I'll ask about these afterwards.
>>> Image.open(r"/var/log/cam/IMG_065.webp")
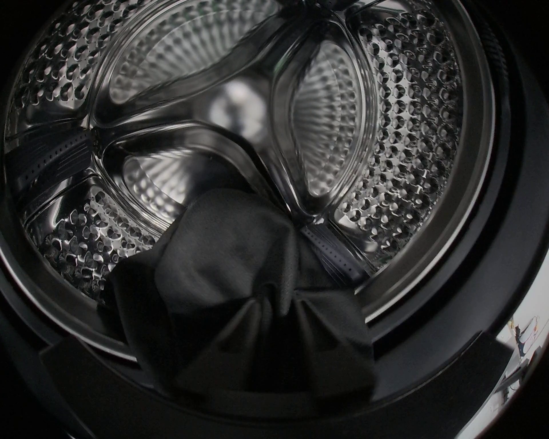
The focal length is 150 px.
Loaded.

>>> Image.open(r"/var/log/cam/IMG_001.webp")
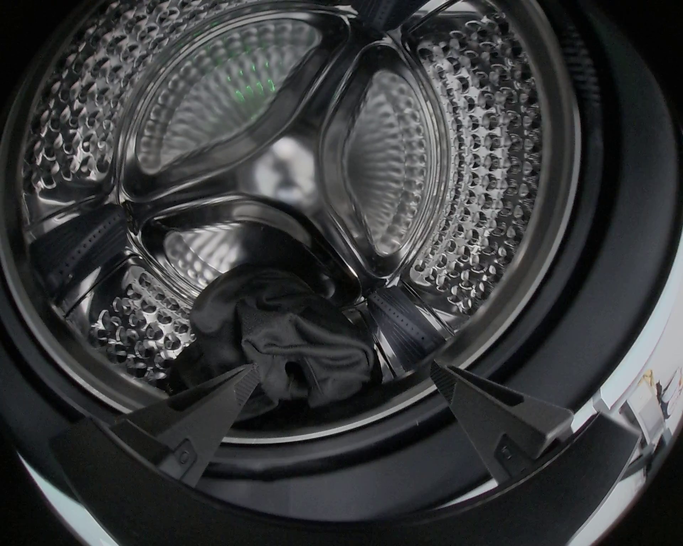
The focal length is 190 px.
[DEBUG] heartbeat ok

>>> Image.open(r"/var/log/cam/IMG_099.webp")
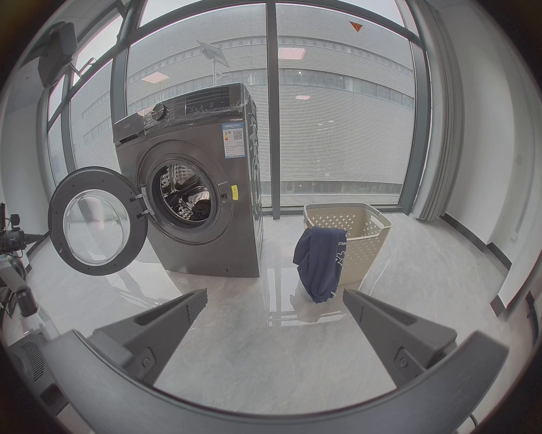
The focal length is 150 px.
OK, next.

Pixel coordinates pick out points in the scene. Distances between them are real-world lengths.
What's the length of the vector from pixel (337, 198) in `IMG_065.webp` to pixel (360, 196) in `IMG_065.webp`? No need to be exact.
About 2 inches.
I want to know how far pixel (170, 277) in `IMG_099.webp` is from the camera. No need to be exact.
28 inches, roughly.
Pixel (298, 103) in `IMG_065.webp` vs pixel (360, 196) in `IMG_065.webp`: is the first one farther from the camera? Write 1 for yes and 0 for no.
0
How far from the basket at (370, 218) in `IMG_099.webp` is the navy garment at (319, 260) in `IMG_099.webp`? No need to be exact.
Estimated: 16 inches.
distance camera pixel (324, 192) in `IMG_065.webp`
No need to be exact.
Looks like 12 inches.
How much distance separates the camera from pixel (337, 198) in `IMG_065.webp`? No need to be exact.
About 12 inches.
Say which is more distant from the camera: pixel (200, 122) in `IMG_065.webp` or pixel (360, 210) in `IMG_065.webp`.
Pixel (360, 210) in `IMG_065.webp` sits farther back.
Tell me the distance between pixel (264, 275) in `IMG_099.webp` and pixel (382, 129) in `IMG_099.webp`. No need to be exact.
Estimated: 62 inches.
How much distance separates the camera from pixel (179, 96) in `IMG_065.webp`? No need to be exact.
I'd estimate 5 inches.
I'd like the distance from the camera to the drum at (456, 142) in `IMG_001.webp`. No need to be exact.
I'd estimate 9 inches.
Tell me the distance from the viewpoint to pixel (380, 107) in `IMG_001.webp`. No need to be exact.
8 inches, roughly.
